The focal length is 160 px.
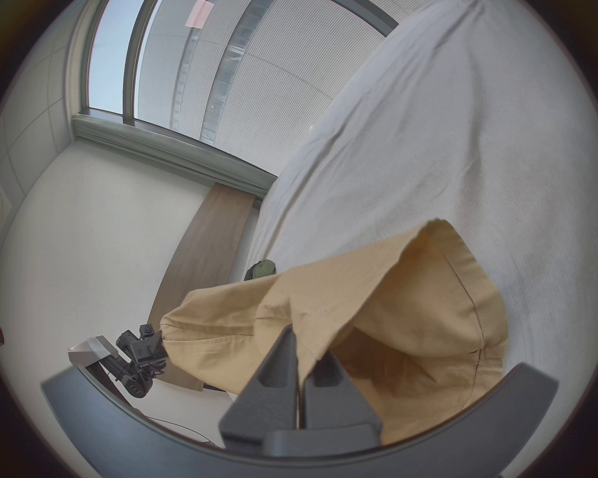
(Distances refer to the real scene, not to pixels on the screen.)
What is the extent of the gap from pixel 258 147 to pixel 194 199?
2.293 ft

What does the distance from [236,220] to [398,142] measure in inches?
48.04

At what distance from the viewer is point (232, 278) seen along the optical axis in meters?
1.038

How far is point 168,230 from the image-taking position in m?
0.992

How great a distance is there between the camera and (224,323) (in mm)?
202

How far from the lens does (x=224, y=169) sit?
3.893 ft

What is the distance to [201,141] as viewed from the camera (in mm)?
1107

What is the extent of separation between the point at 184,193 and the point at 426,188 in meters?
1.588

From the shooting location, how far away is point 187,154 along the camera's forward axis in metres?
1.045

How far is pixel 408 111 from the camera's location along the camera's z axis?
8.17 inches

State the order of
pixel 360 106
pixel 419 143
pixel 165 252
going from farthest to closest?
1. pixel 165 252
2. pixel 360 106
3. pixel 419 143

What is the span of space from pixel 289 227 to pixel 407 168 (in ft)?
1.307

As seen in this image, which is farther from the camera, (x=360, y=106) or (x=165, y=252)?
(x=165, y=252)

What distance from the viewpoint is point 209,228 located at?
110.5cm

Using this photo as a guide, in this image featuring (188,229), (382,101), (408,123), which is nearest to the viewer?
(408,123)

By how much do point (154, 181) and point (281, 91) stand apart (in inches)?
50.03

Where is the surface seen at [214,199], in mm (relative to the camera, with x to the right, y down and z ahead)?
(-703, -329, 1237)

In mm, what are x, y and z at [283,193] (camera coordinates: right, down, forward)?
(-82, -239, 829)

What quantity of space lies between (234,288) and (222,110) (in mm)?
1298

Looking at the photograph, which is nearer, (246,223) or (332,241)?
(332,241)

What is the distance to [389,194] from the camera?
211 mm

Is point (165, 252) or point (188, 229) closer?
point (165, 252)

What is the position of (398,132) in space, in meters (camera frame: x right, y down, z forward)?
(0.172, -0.184, 0.221)
